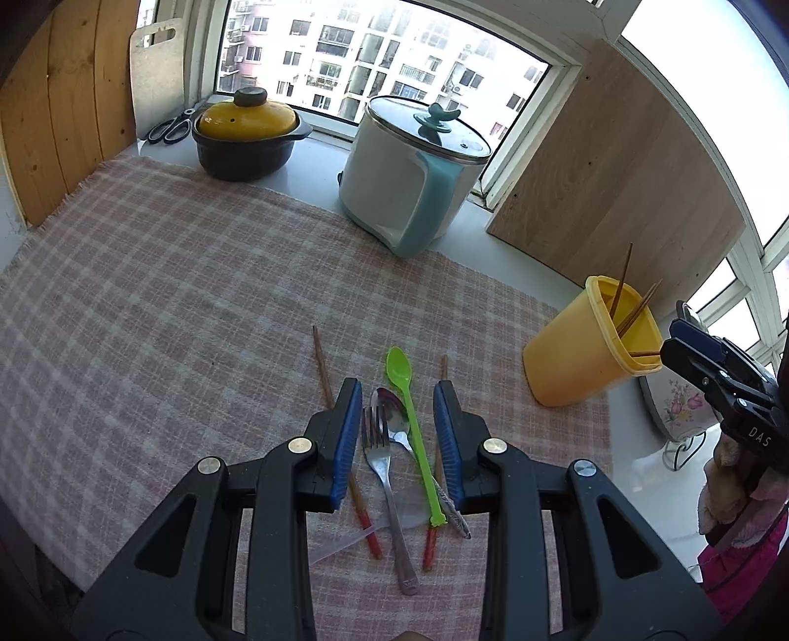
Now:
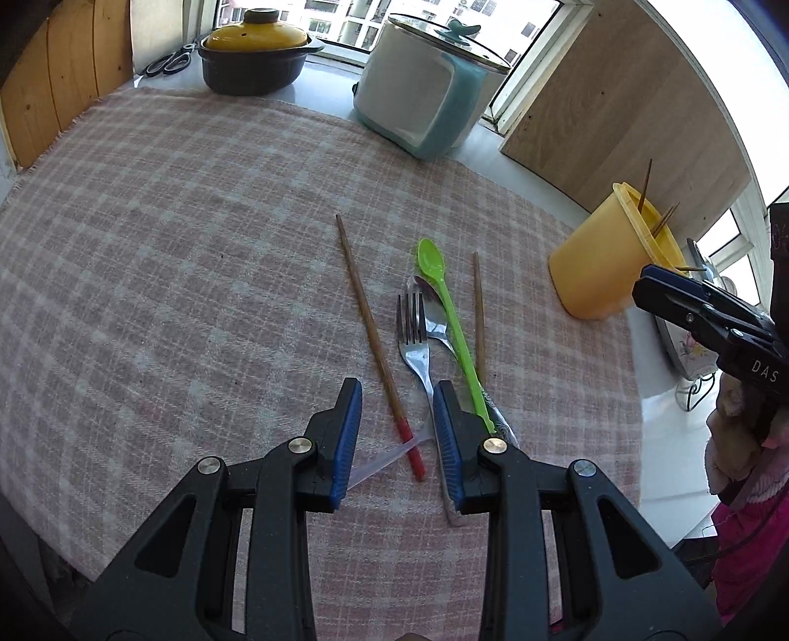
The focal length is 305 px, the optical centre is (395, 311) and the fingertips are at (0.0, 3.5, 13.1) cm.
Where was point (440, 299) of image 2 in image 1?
[404, 407]
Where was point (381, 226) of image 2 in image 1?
[355, 335]
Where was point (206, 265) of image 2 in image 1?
[200, 370]
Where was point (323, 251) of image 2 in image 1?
[300, 362]
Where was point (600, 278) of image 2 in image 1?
[573, 369]
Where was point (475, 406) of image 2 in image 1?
[429, 502]
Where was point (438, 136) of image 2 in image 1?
[415, 235]
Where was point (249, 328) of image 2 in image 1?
[236, 430]
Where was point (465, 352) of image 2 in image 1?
[422, 455]
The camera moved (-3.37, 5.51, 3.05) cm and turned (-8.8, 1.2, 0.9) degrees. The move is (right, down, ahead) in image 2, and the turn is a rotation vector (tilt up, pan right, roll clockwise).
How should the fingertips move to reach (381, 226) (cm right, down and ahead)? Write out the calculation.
Match in image 1: (355, 335)
Lens distortion: small
Without the rotation = (355, 335) rotated by (8.8, -1.2, -0.9) degrees = (349, 289)
Disparity in y = 289 - 226 = 63 px
Pixels from centre = 289 - 311 = -22 px
Depth = (focal length * move down - pixels from centre * move ahead) / disparity = (305 * 5.51 - (-22) * 3.05) / 63 = (1680.55 - (-67.1)) / 63 = 1747.65 / 63 = 27.7 cm
Right of the camera ~ -1.3 cm
Down from the camera ~ -8.0 cm
Offset = (right, down, depth) - fingertips = (-1.3, -8.0, 27.7) - (0.0, 3.5, 13.1) = (-1.3, -11.5, 14.6) cm
Is that point where the fingertips would close? no
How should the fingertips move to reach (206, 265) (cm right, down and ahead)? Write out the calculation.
Match in image 1: (200, 370)
Lens distortion: too large to triangulate
Depth ~ 19.7 cm
Right of the camera ~ -14.3 cm
Down from the camera ~ -3.5 cm
Offset = (right, down, depth) - fingertips = (-14.3, -3.5, 19.7) - (0.0, 3.5, 13.1) = (-14.3, -7.0, 6.6) cm
Is that point where the fingertips would close? no
